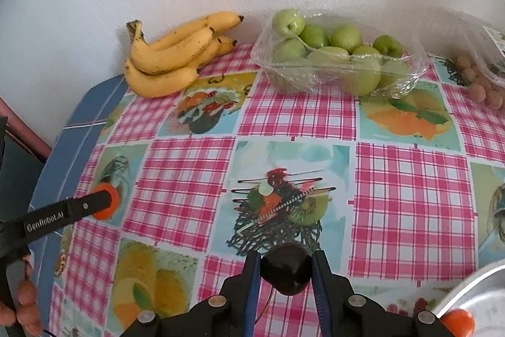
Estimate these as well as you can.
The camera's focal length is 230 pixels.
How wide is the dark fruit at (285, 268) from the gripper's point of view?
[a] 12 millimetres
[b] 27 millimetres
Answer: [b] 27 millimetres
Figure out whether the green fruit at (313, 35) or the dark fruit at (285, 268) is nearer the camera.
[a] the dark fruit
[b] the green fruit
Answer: [a] the dark fruit
